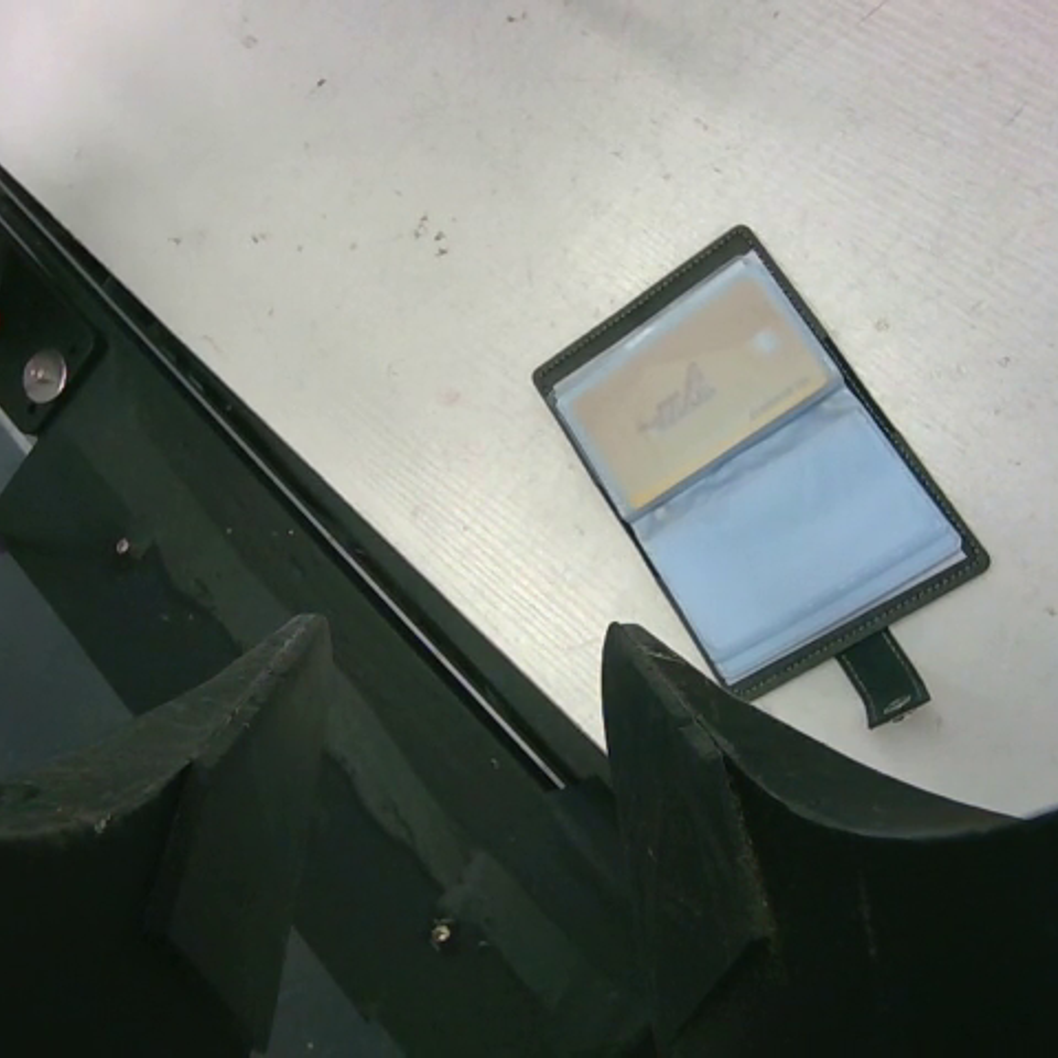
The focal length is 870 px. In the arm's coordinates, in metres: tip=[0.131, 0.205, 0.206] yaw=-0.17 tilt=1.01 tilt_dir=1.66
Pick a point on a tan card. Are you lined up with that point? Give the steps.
Tan card: pixel (695, 404)
Spot straight below the gripper: (666, 618)
Gap right in the picture ~ 0.013 m
Gap up in the picture ~ 0.082 m
Picture right, in the arm's axes = (cos(yaw), sin(yaw)) = (cos(-0.17), sin(-0.17)) = (0.986, -0.169)
Picture up, in the arm's axes = (-sin(yaw), cos(yaw)) = (0.169, 0.986)
Move = gap right * picture right + gap up * picture up = 0.013 * (0.986, -0.169) + 0.082 * (0.169, 0.986) = (0.027, 0.079) m
Goal = tip + move = (0.131, 0.205) + (0.027, 0.079) = (0.158, 0.284) m
Length of the move = sqrt(0.027**2 + 0.079**2) = 0.083 m
Lined up (within 0.02 m)? 0.083 >= 0.02, so no
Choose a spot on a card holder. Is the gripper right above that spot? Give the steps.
Card holder: pixel (763, 477)
Spot straight below the gripper: (666, 618)
Gap right in the picture ~ 0.038 m
Gap up in the picture ~ 0.053 m
Picture right, in the arm's axes = (cos(yaw), sin(yaw)) = (cos(-0.17), sin(-0.17)) = (0.986, -0.169)
Picture up, in the arm's axes = (-sin(yaw), cos(yaw)) = (0.169, 0.986)
Move = gap right * picture right + gap up * picture up = 0.038 * (0.986, -0.169) + 0.053 * (0.169, 0.986) = (0.046, 0.046) m
Goal = tip + move = (0.131, 0.205) + (0.046, 0.046) = (0.177, 0.251) m
Length of the move = sqrt(0.046**2 + 0.046**2) = 0.065 m
Lined up (within 0.02 m)? 0.065 >= 0.02, so no
